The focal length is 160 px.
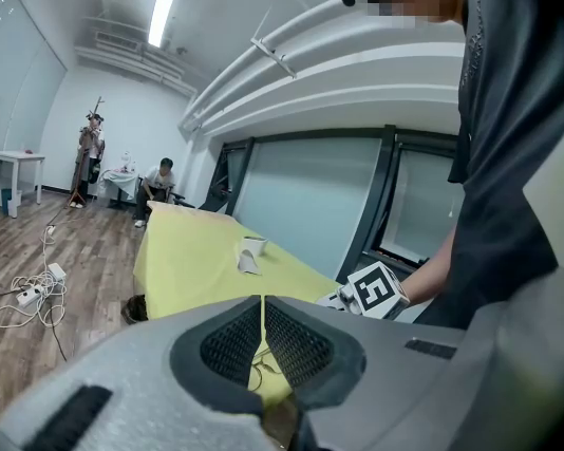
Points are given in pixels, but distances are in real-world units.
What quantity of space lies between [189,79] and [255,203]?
10.388 ft

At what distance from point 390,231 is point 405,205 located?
0.764ft

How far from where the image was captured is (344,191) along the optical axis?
1263 millimetres

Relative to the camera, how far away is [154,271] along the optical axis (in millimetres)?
366

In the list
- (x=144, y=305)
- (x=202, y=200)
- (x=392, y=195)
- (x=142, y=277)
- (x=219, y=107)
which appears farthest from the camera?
(x=202, y=200)

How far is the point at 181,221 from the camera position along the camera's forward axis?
0.85 m

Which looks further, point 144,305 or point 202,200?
point 202,200

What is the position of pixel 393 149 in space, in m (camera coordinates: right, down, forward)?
(0.774, -0.505, 0.933)

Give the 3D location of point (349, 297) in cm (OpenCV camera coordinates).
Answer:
(11.3, 11.9, 25.1)

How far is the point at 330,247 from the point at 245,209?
1.25 meters

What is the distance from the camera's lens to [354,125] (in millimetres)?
1127

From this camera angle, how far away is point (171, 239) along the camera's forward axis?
0.58 m

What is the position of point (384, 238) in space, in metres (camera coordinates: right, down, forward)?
(0.835, 0.107, 1.206)

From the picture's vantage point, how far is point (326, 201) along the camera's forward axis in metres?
1.36

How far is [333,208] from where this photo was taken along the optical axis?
131.6 centimetres

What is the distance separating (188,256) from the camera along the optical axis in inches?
20.30

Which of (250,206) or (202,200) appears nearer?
(250,206)

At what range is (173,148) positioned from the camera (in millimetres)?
2740

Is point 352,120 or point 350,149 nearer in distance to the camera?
point 352,120

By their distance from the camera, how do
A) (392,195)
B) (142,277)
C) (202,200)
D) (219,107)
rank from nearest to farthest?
(142,277), (392,195), (219,107), (202,200)

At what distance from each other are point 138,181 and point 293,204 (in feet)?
9.52

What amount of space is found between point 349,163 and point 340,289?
49.46 inches

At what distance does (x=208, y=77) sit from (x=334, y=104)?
3253 millimetres
